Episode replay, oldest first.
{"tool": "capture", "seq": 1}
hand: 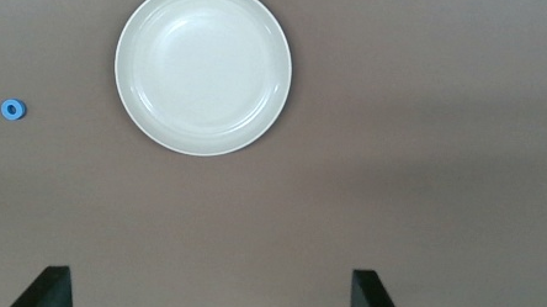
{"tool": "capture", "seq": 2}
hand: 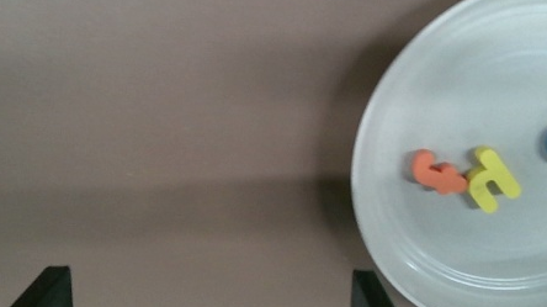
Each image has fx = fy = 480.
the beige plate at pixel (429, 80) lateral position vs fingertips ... right: 107 millimeters
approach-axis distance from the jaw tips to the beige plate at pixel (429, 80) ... 91 millimeters
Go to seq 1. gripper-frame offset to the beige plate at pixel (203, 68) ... left: 35 millimeters, up: 58 millimeters, forward: 400 millimeters
